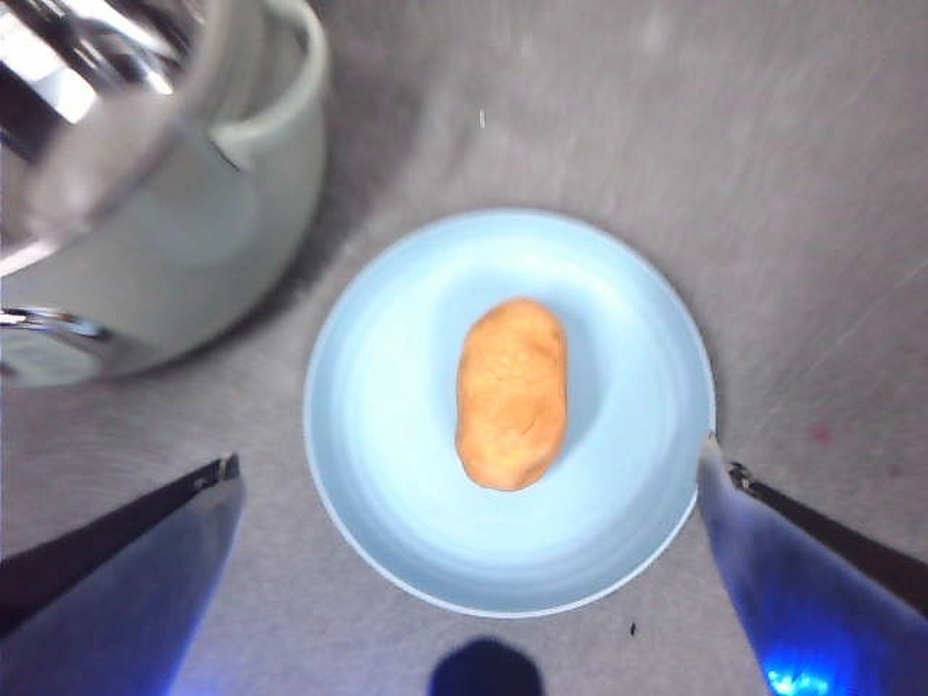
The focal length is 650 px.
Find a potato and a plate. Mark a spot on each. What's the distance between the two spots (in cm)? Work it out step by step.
Potato: at (511, 390), depth ≈ 28.5 cm
Plate: at (377, 434), depth ≈ 33.9 cm
Offset in the image plane ≈ 7.1 cm
Depth offset = 33.9 - 28.5 = 5.4 cm
Total distance = sqrt(offset in the image plane^2 + depth offset^2) = sqrt(7.1^2 + 5.4^2) = 8.9 cm
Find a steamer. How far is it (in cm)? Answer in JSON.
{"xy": [219, 218], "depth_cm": 28.4}
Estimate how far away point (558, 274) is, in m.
0.35
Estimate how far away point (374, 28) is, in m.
0.41
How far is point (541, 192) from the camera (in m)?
0.37
